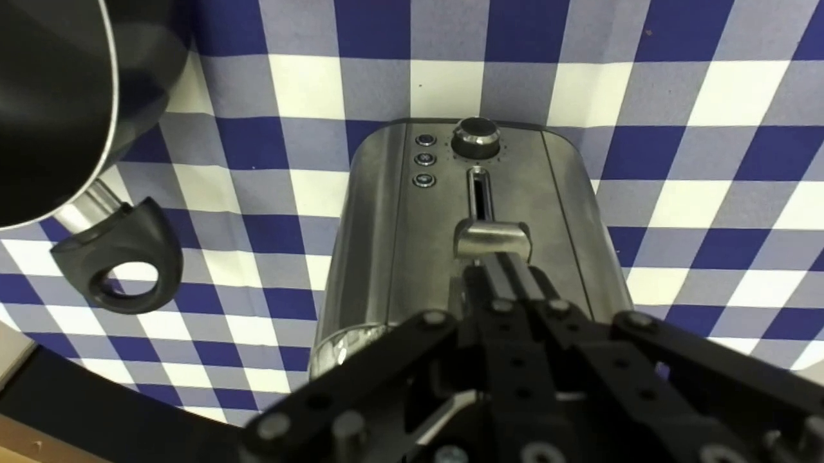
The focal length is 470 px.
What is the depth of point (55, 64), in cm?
29.4
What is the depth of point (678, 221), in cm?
33.5
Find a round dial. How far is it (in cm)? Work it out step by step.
Location: (476, 137)
Endpoints: (452, 138), (499, 138)
Apparent span = 499 - 452 = 47 px
Physical span ≈ 2.5 cm
Distance = focal length * physical span / apparent span = 470 * 2.5 / 47 = 25.0 cm
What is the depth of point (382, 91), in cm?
29.2
